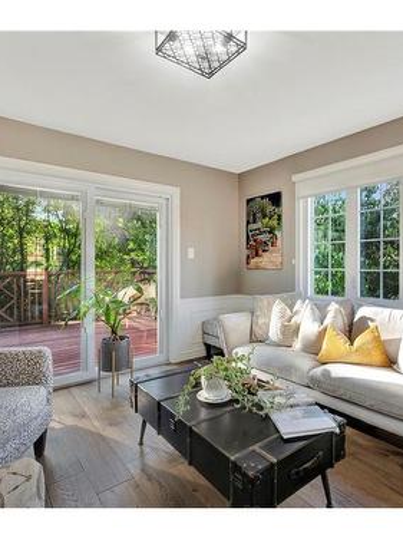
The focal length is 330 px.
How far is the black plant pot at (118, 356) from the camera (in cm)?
286.5
